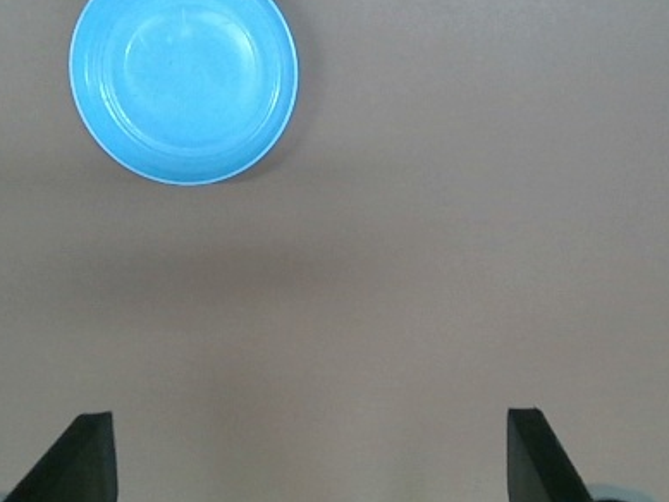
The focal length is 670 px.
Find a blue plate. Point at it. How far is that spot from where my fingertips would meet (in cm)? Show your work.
Where the fingertips would meet: pixel (310, 422), depth ≈ 16.4 cm
Blue plate: pixel (184, 57), depth ≈ 59.2 cm
Ahead = object depth − fingertip depth = 59.2 − 16.4 = 42.8 cm
Right of the fingertips ≈ -14.0 cm
Down from the fingertips ≈ -16.9 cm
Straight-line distance = √(ahead² + right² + down²) = √(42.8² + (-14.0)² + (-16.9)²) = 48.1 cm
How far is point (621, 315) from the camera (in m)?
0.634
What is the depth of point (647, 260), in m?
0.623
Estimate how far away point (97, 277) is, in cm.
63.7
